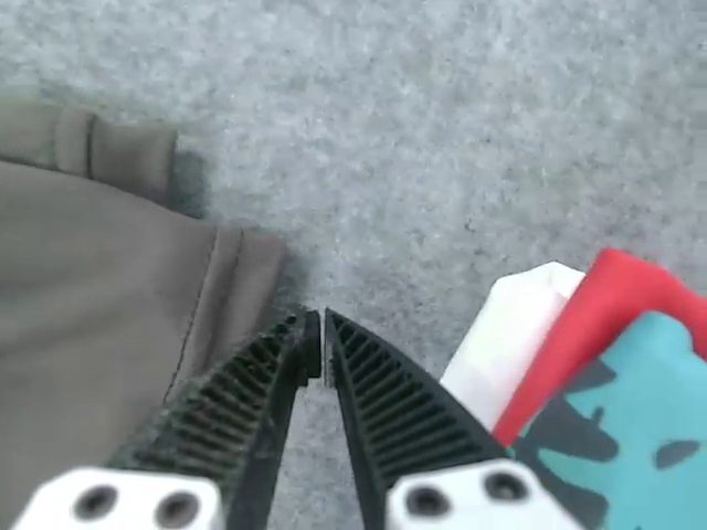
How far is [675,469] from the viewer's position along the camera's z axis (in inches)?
3.76

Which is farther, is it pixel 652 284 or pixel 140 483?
pixel 652 284

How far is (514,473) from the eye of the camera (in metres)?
0.077

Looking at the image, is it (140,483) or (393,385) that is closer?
(140,483)

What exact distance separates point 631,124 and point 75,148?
0.144 m

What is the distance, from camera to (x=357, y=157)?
13.5cm

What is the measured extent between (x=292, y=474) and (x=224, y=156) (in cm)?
9.4

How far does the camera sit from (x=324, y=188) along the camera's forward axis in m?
0.136

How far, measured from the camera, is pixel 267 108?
0.132 metres

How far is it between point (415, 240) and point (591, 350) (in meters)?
0.052

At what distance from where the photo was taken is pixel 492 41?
132 millimetres

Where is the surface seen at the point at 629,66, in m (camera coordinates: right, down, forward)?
(0.075, -0.052, 0.135)

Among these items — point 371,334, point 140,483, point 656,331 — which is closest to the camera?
point 140,483

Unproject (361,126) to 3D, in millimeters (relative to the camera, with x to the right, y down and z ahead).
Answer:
(4, -36, 134)

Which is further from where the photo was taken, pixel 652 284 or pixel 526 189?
pixel 526 189

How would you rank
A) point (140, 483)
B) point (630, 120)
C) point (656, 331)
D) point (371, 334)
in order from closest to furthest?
point (140, 483)
point (656, 331)
point (371, 334)
point (630, 120)

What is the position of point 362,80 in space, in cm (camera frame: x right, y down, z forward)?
(0.4, -4.7, 13.2)

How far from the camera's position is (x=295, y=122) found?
13.3 cm

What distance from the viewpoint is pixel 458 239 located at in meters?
0.140

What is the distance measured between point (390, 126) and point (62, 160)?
0.083 meters

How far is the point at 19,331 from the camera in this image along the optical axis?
0.133 m

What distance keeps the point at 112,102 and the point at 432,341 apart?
0.354ft

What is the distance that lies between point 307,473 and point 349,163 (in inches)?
3.59
